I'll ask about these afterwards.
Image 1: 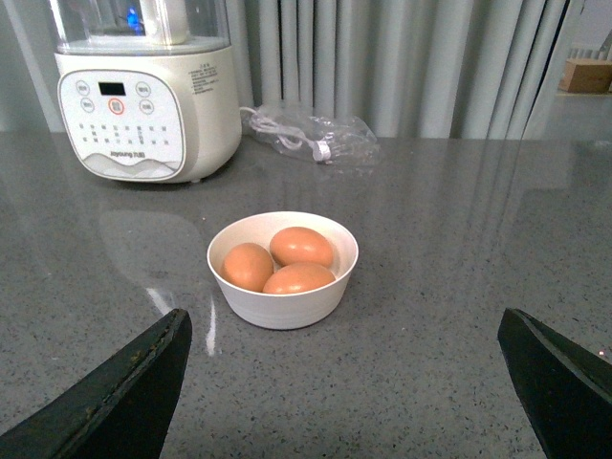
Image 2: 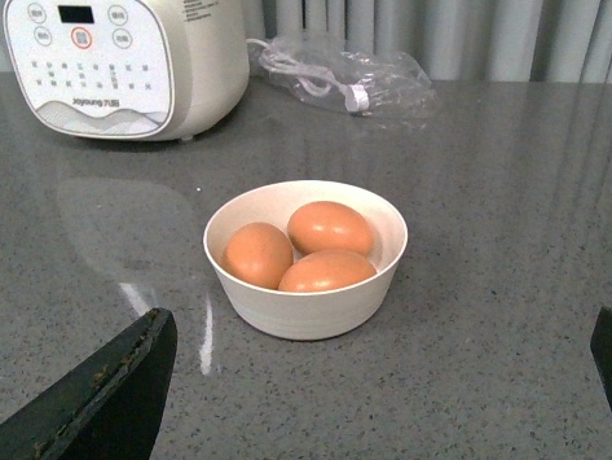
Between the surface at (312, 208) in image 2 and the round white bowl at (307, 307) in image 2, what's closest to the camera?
round white bowl at (307, 307) in image 2
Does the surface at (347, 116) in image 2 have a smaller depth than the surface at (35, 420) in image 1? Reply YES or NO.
NO
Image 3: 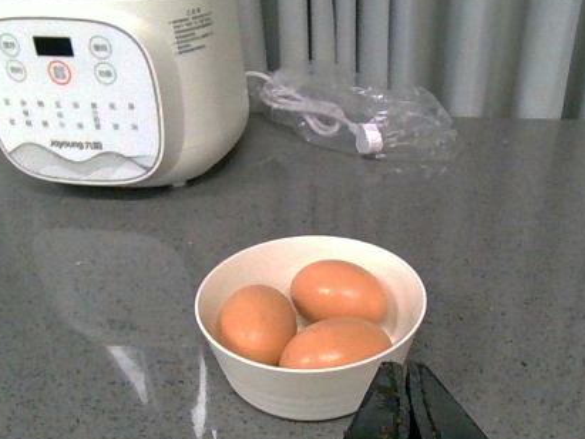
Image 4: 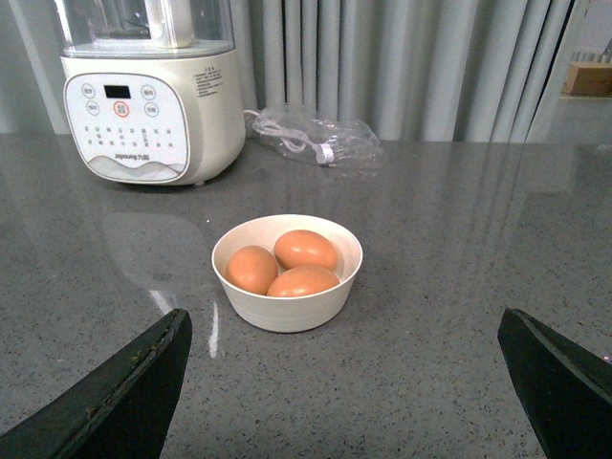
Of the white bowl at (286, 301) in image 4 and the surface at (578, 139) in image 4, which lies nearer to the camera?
white bowl at (286, 301) in image 4
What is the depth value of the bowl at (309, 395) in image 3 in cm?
25.5
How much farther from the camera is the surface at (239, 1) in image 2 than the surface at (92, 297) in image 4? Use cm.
20.9
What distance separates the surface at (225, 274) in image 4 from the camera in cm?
29.8
